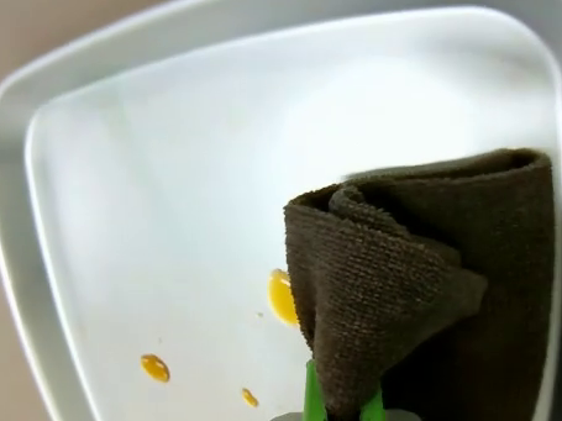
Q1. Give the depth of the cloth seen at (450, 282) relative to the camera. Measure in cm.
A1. 11 centimeters

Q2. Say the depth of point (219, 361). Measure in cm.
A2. 21 centimeters

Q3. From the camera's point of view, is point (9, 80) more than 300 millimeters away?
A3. no

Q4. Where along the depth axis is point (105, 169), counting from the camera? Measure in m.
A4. 0.21 meters

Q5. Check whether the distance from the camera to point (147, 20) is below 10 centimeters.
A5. no

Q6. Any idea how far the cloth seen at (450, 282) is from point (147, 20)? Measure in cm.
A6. 15 centimeters

